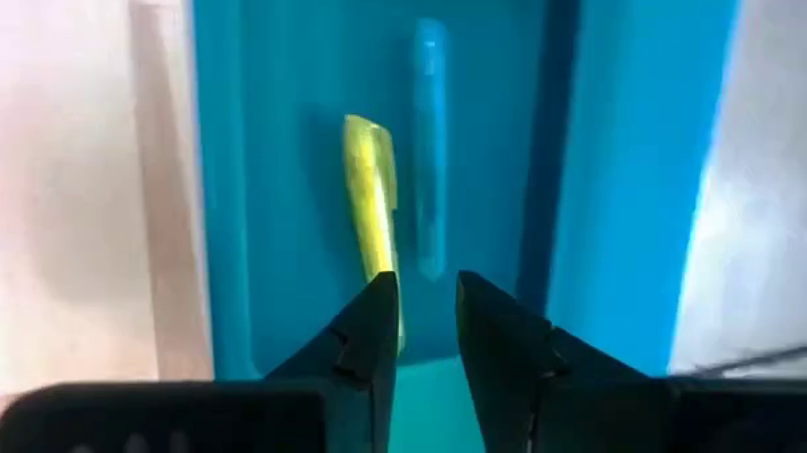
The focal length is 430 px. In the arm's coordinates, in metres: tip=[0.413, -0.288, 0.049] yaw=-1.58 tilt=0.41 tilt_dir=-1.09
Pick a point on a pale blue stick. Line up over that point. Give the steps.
Pale blue stick: pixel (428, 149)
Where the gripper would land: (372, 248)
Error right in the image ≈ 0.025 m
Error up in the image ≈ 0.033 m
Image right, in the arm's axes = (cos(yaw), sin(yaw)) = (cos(-1.58), sin(-1.58)) = (-0.009, -1.000)
Image up, in the arm's axes = (-sin(yaw), cos(yaw)) = (1.000, -0.009)
Move = error right × image right + error up × image up = 0.025 × (-0.009, -1.000) + 0.033 × (1.000, -0.009) = (0.033, -0.025) m
Goal = tip + move = (0.413, -0.288) + (0.033, -0.025) = (0.446, -0.313) m
Length of the move = √(0.033² + (-0.025)²) = 0.041 m
Already lined up (within 0.02 m)? 0.041 ≥ 0.02, so no
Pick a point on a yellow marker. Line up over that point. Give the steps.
Yellow marker: pixel (371, 194)
Where the gripper would land: (372, 248)
Error right in the image ≈ -0.001 m
Error up in the image ≈ 0.019 m
Image right, in the arm's axes = (cos(yaw), sin(yaw)) = (cos(-1.58), sin(-1.58)) = (-0.009, -1.000)
Image up, in the arm's axes = (-sin(yaw), cos(yaw)) = (1.000, -0.009)
Move = error right × image right + error up × image up = -0.001 × (-0.009, -1.000) + 0.019 × (1.000, -0.009) = (0.019, 0.001) m
Goal = tip + move = (0.413, -0.288) + (0.019, 0.001) = (0.432, -0.287) m
Length of the move = √(0.019² + 0.001²) = 0.019 m
Already lined up (within 0.02 m)? 0.019 < 0.02, so yes
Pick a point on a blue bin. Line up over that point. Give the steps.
Blue bin: pixel (290, 134)
Where the gripper would land: (372, 248)
Error right in the image ≈ -0.025 m
Error up in the image ≈ 0.039 m
Image right, in the arm's axes = (cos(yaw), sin(yaw)) = (cos(-1.58), sin(-1.58)) = (-0.009, -1.000)
Image up, in the arm's axes = (-sin(yaw), cos(yaw)) = (1.000, -0.009)
Move = error right × image right + error up × image up = -0.025 × (-0.009, -1.000) + 0.039 × (1.000, -0.009) = (0.039, 0.025) m
Goal = tip + move = (0.413, -0.288) + (0.039, 0.025) = (0.452, -0.263) m
Length of the move = √(0.039² + 0.025²) = 0.046 m
Already lined up (within 0.02 m)? 0.046 ≥ 0.02, so no
